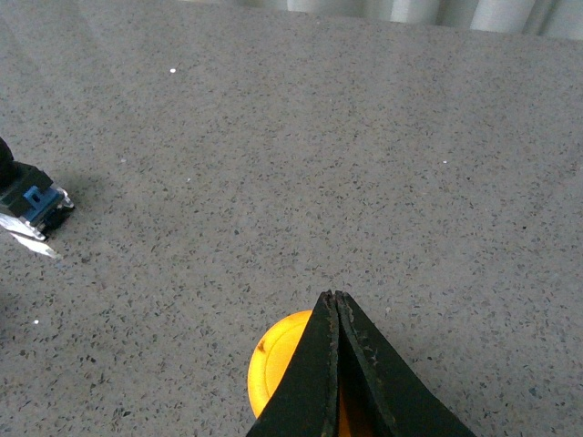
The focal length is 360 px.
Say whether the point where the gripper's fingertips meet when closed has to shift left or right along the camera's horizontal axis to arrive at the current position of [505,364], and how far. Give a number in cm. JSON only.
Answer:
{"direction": "right", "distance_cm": 9.5}

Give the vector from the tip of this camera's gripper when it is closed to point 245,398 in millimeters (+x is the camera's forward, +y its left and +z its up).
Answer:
(70, 30, -61)

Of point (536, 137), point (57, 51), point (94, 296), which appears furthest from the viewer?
point (57, 51)

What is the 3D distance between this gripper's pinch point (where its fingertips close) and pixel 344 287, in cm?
10.4

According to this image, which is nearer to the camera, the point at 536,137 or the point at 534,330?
the point at 534,330

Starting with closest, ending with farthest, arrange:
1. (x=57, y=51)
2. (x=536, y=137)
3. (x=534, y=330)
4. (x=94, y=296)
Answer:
(x=534, y=330)
(x=94, y=296)
(x=536, y=137)
(x=57, y=51)

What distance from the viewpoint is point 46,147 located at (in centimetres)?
28.5

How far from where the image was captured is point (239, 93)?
312 mm

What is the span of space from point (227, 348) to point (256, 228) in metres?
0.07

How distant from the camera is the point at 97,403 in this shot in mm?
172

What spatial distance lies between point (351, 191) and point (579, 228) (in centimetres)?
13.8

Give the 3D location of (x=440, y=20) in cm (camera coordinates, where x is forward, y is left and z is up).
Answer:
(38.3, -15.9, 21.6)

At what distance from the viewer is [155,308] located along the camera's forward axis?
7.87 inches

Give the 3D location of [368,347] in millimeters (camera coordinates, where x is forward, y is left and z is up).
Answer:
(75, -16, -26)

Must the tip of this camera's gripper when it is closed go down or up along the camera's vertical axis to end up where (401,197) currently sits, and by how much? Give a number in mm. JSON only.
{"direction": "up", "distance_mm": 39}

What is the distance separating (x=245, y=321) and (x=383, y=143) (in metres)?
0.16

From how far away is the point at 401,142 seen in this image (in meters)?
0.27

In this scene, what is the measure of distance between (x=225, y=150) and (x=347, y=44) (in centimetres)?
17.7

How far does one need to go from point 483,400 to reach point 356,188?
0.14 meters

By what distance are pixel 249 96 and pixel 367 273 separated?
0.619ft

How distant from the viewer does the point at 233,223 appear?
0.23m

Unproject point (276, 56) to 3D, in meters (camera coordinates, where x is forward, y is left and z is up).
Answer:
(0.343, 0.015, 0.158)

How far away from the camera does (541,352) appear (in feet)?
0.58

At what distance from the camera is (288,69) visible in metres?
0.33

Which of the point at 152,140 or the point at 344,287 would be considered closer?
the point at 344,287

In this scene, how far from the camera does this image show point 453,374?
0.17 metres

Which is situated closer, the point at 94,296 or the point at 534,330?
the point at 534,330
